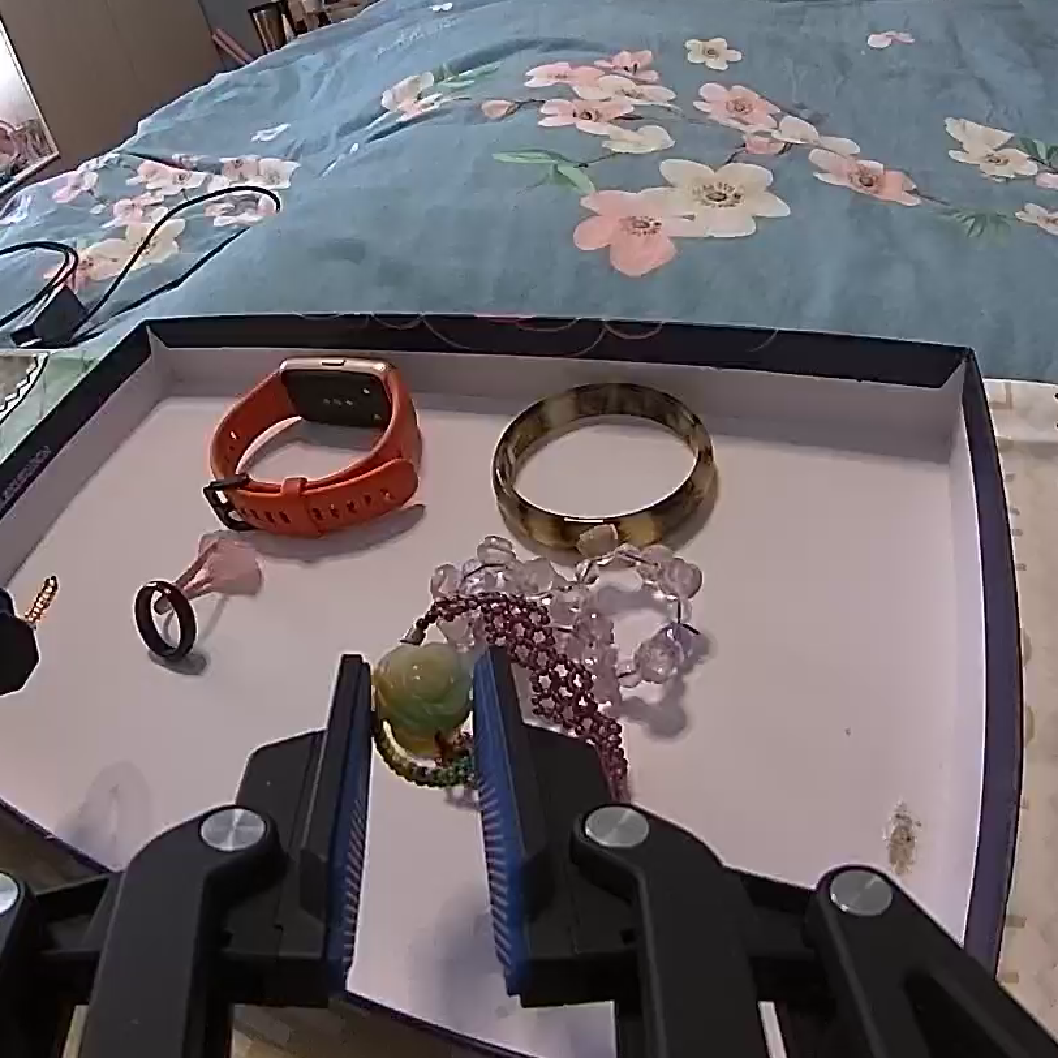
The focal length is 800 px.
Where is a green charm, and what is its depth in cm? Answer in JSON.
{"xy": [422, 683], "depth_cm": 12.4}
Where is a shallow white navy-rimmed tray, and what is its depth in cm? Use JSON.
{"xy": [850, 695], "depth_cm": 15.3}
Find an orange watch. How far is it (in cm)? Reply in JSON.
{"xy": [314, 388], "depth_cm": 26.3}
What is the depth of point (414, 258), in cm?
47.9
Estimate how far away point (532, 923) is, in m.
0.07
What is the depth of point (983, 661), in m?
0.13
